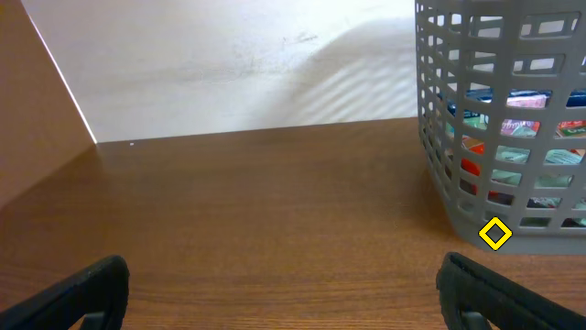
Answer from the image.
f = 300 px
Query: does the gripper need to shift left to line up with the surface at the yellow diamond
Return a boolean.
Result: False
